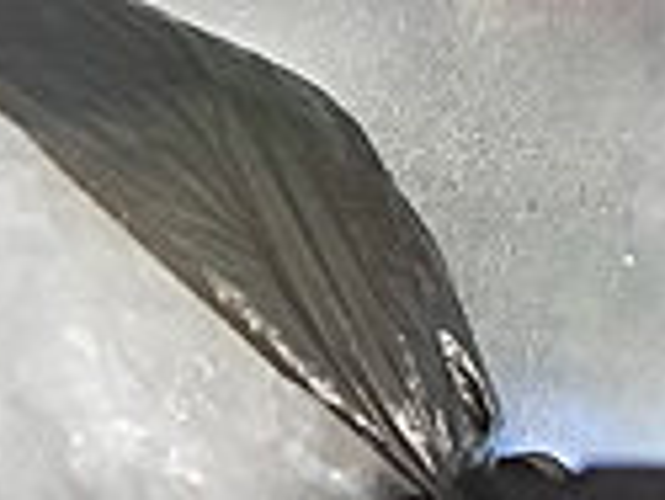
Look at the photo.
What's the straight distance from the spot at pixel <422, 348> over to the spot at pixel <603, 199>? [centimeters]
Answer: 89 centimeters
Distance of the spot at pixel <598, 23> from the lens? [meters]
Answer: 0.86 meters
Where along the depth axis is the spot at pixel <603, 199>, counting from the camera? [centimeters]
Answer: 89 centimeters
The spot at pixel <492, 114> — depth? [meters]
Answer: 0.74 meters
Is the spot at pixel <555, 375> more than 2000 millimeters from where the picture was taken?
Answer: No
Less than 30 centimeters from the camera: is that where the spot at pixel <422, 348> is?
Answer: Yes
